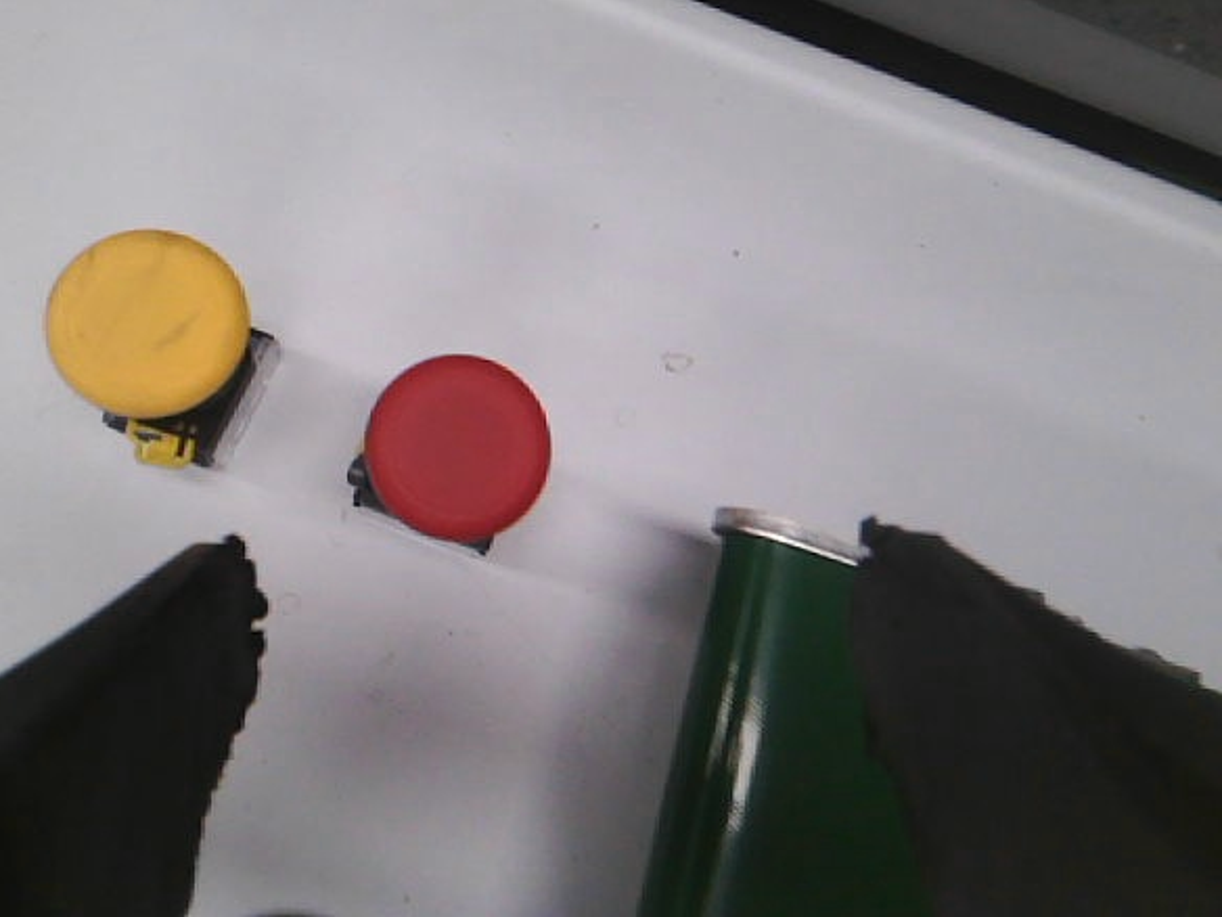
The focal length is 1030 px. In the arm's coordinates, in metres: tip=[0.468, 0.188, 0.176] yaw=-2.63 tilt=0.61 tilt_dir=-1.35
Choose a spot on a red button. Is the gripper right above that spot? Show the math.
Red button: at (455, 446)
Going straight down, the gripper lands at: (409, 629)
Gap right in the image ≈ 0.000 m
Gap up in the image ≈ 0.038 m
Image right, in the arm's axes = (cos(yaw), sin(yaw)) = (cos(-2.63), sin(-2.63)) = (-0.872, -0.490)
Image up, in the arm's axes = (-sin(yaw), cos(yaw)) = (0.490, -0.872)
Move = gap right × image right + gap up × image up = 0.000 × (-0.872, -0.490) + 0.038 × (0.490, -0.872) = (0.019, -0.033) m
Target = tip + move = (0.468, 0.188) + (0.019, -0.033) = (0.487, 0.155) m
Distance to move = √(0.019² + (-0.033)²) = 0.038 m
Lined up (within 0.02 m)? 0.038 ≥ 0.02, so no
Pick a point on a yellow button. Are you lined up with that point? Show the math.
Yellow button: at (151, 321)
Going straight down, the gripper lands at: (409, 629)
Gap right in the image ≈ -0.061 m
Gap up in the image ≈ 0.059 m
Image right, in the arm's axes = (cos(yaw), sin(yaw)) = (cos(-2.63), sin(-2.63)) = (-0.872, -0.490)
Image up, in the arm's axes = (-sin(yaw), cos(yaw)) = (0.490, -0.872)
Move = gap right × image right + gap up × image up = -0.061 × (-0.872, -0.490) + 0.059 × (0.490, -0.872) = (0.082, -0.022) m
Target = tip + move = (0.468, 0.188) + (0.082, -0.022) = (0.550, 0.166) m
Distance to move = √(0.082² + (-0.022)²) = 0.085 m
Lined up (within 0.02 m)? 0.085 ≥ 0.02, so no
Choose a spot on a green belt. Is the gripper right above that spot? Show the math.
Green belt: at (773, 729)
Going straight down, the gripper lands at: (409, 629)
Gap right in the image ≈ 0.070 m
Gap up in the image ≈ -0.018 m
Image right, in the arm's axes = (cos(yaw), sin(yaw)) = (cos(-2.63), sin(-2.63)) = (-0.872, -0.490)
Image up, in the arm's axes = (-sin(yaw), cos(yaw)) = (0.490, -0.872)
Move = gap right × image right + gap up × image up = 0.070 × (-0.872, -0.490) + (-0.018) × (0.490, -0.872) = (-0.070, -0.019) m
Target = tip + move = (0.468, 0.188) + (-0.070, -0.019) = (0.398, 0.169) m
Distance to move = √((-0.070)² + (-0.019)²) = 0.073 m
Lined up (within 0.02 m)? 0.073 ≥ 0.02, so no
